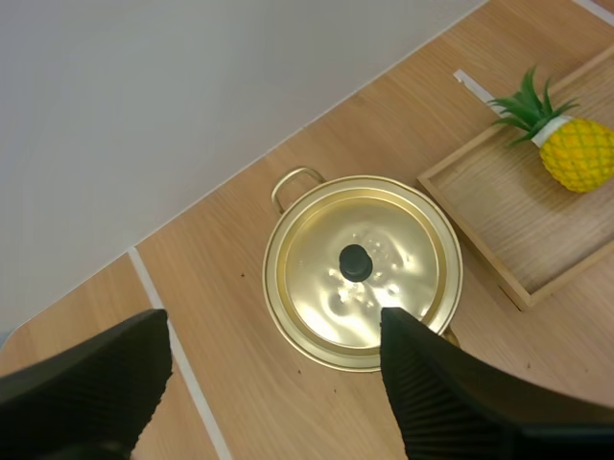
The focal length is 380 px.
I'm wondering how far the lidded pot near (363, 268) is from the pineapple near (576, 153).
21 cm.
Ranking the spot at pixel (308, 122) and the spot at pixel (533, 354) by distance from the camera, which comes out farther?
The spot at pixel (308, 122).
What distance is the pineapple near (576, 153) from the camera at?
32 cm.
